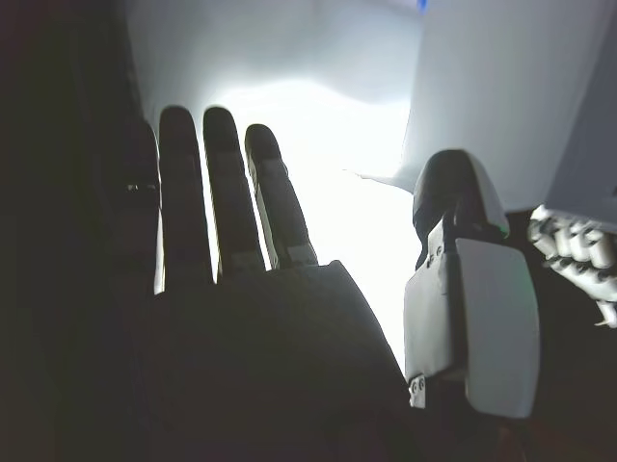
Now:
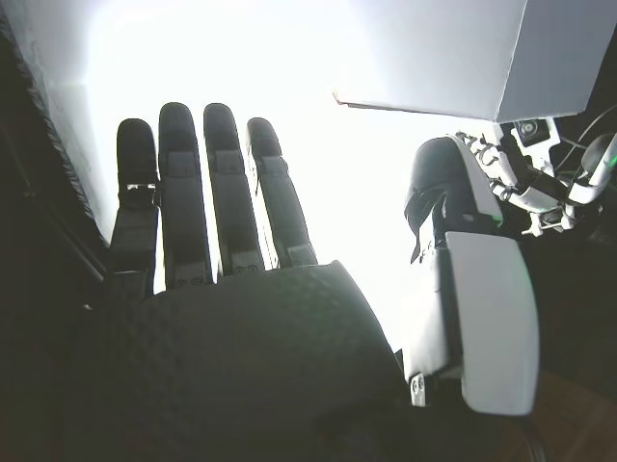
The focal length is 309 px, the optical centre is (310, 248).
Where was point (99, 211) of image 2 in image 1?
hidden
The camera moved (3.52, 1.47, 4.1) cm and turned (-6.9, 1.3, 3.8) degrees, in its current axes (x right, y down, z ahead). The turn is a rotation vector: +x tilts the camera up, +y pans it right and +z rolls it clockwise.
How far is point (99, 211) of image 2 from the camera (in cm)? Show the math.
Same point in image 1: hidden, so can't triangulate
Estimated depth ≈ 28.3 cm
